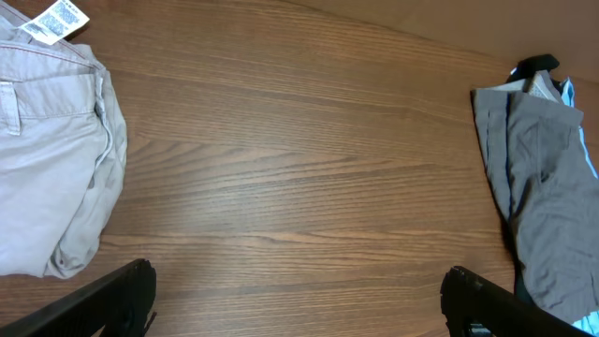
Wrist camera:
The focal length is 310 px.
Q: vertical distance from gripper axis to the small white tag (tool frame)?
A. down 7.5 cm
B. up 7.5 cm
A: B
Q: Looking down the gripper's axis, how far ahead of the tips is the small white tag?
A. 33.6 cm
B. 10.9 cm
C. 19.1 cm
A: A
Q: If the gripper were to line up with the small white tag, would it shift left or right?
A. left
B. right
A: A
